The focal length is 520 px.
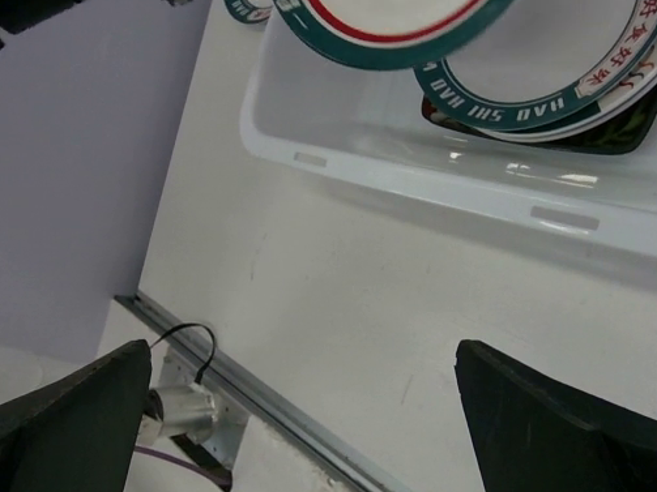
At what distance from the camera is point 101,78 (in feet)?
2.495

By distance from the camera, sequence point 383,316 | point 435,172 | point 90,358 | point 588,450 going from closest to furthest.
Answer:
1. point 588,450
2. point 435,172
3. point 383,316
4. point 90,358

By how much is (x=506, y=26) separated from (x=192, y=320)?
544 millimetres

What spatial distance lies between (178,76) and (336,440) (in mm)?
626

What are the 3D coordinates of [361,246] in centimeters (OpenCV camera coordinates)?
(3.5, 0.1, 56.3)

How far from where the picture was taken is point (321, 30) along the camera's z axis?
1.173ft

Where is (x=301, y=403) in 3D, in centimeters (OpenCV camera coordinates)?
(-3.2, 18.4, 58.9)

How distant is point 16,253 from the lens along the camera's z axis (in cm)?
74.7

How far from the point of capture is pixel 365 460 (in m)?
0.525

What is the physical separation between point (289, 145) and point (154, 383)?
1.633 ft

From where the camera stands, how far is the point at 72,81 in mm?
734

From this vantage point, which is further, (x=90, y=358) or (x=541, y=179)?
(x=90, y=358)

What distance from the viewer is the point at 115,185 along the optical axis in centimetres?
82.6

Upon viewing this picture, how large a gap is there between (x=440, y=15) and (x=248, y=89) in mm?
222

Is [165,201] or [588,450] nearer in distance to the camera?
[588,450]

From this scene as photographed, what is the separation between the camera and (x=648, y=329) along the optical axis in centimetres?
38.6

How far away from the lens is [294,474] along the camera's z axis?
577mm

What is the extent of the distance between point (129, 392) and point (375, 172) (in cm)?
28.4

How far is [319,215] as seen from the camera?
0.606 m

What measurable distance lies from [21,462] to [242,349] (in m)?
0.600

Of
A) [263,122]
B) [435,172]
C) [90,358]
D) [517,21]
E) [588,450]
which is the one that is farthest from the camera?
[90,358]

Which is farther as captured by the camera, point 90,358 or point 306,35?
point 90,358

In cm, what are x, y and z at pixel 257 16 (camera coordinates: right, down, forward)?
(-9.6, -30.9, 70.3)
